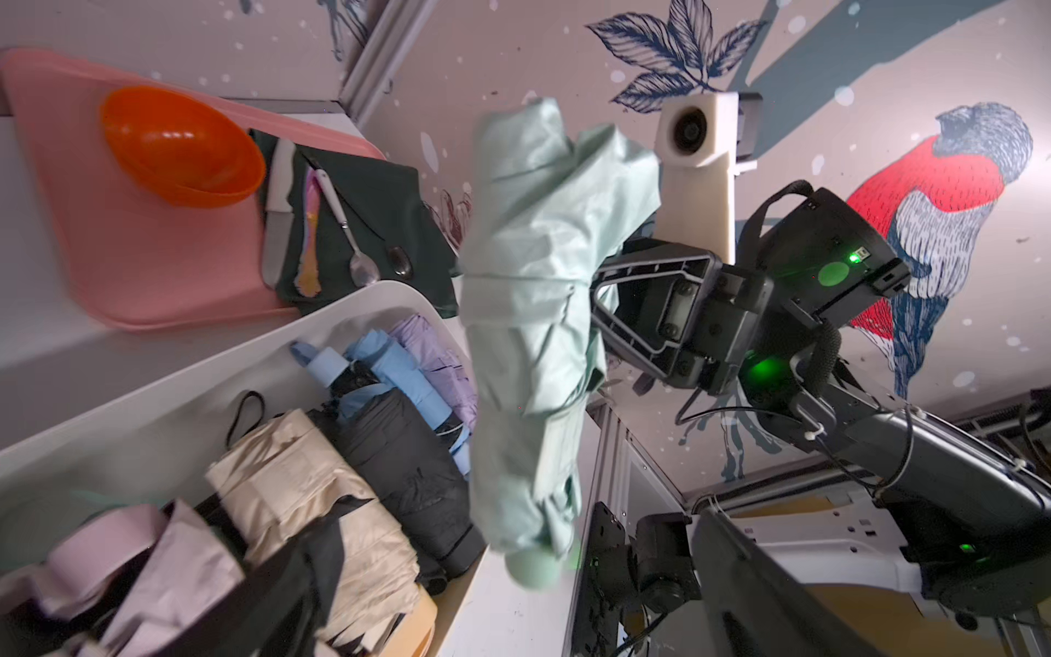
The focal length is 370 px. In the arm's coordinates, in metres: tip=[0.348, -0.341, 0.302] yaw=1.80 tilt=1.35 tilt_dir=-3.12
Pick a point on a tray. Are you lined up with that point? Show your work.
Tray: pixel (143, 256)
Spot straight below the gripper: (221, 649)
Offset right in the picture ≈ -0.184 m
Offset up in the picture ≈ 0.229 m
Picture right, in the arm's axes = (cos(yaw), sin(yaw)) = (cos(1.80), sin(1.80)) = (-0.227, 0.974)
Picture up, in the arm's axes = (-sin(yaw), cos(yaw)) = (-0.974, -0.227)
Move = offset right × picture right + offset up × picture up = -0.184 × (-0.227, 0.974) + 0.229 × (-0.974, -0.227) = (-0.181, -0.231) m
Target = tip + move = (0.348, -0.341) + (-0.181, -0.231) = (0.167, -0.572) m
Length of the move = √((-0.181)² + (-0.231)²) = 0.293 m
Lined up (within 0.02 m)? 0.293 ≥ 0.02, so no
